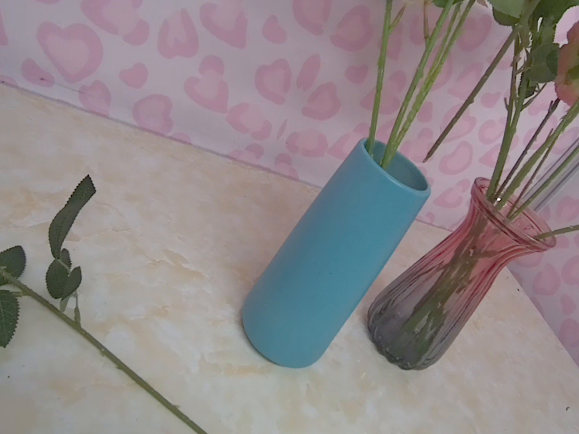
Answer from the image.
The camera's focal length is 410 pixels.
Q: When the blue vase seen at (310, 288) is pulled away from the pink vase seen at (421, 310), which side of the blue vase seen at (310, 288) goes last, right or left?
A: right
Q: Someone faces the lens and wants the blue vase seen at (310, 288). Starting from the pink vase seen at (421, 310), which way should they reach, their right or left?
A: right
